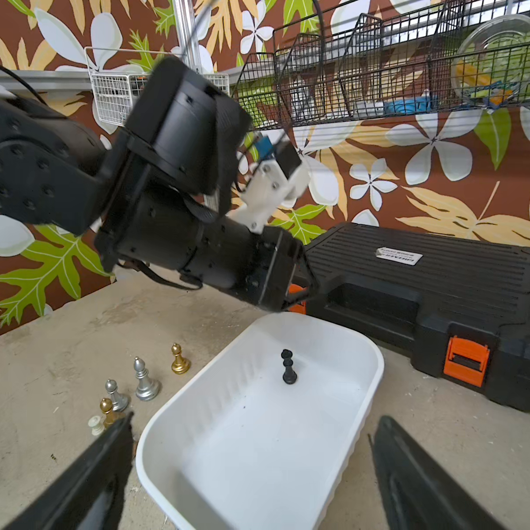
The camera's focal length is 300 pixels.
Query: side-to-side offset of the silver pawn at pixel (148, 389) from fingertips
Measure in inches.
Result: Left: 5.3in.
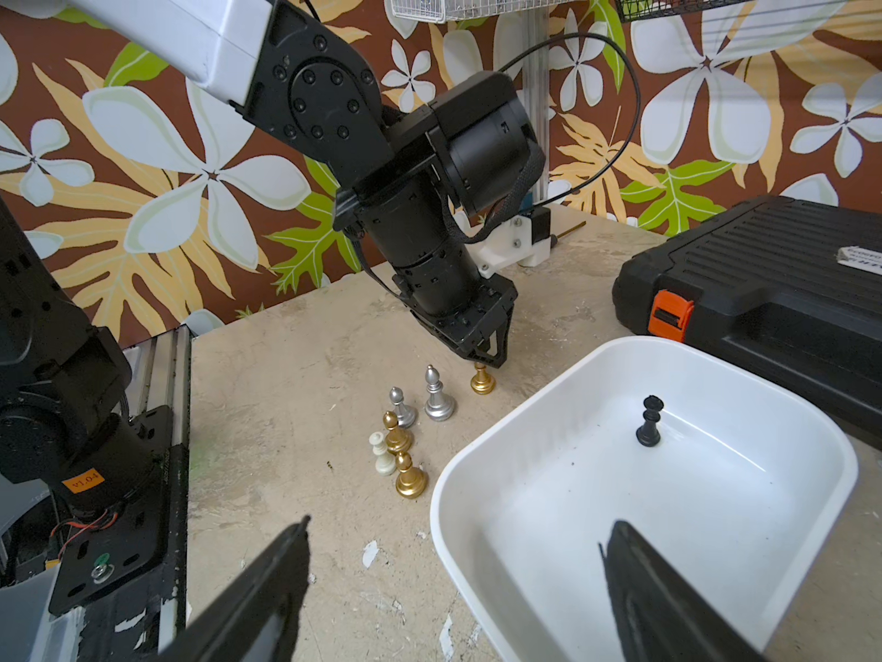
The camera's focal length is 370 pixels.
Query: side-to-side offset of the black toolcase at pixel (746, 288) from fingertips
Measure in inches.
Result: Right: 10.1in.
